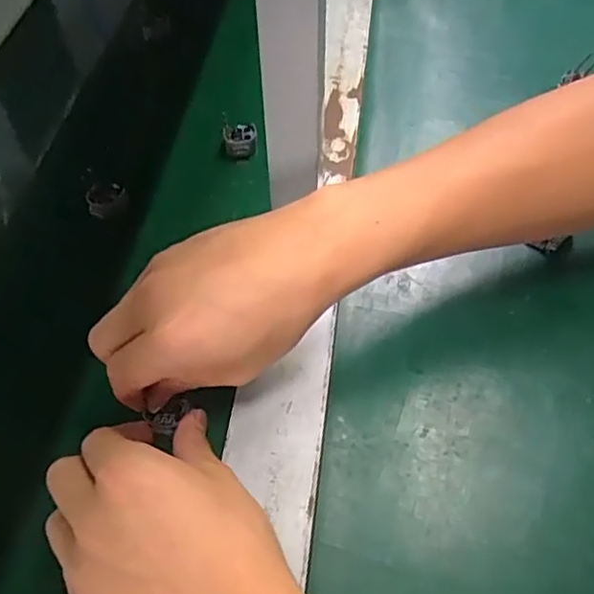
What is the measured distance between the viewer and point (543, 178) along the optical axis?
0.290 metres

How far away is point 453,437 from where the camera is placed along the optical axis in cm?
32.1

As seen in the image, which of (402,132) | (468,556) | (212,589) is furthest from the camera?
(402,132)

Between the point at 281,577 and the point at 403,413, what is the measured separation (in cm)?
12.1

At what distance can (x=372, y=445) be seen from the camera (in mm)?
320

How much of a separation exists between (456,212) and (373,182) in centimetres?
4.2

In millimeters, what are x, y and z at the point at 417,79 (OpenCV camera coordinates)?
(97, -175, 506)

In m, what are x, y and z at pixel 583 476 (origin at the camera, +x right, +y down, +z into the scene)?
(0.140, 0.088, 0.309)

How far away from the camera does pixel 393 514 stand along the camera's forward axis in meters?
0.300

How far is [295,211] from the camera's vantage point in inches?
11.73

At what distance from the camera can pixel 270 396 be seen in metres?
0.338

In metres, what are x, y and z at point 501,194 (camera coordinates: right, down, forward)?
(0.093, -0.046, 0.287)

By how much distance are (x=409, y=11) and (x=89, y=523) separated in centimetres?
52.5

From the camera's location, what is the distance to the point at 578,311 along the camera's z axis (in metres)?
0.364

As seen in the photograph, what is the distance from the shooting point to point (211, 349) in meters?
0.265

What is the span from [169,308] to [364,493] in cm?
13.3

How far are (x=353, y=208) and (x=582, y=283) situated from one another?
0.555 feet

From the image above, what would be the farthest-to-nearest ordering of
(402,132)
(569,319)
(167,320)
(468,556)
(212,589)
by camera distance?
(402,132)
(569,319)
(468,556)
(167,320)
(212,589)

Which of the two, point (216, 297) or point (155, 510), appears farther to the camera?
point (216, 297)

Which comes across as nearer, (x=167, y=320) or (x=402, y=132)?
(x=167, y=320)

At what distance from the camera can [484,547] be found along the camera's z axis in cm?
29.0

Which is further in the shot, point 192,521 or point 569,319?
point 569,319

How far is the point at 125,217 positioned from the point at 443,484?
0.276 meters
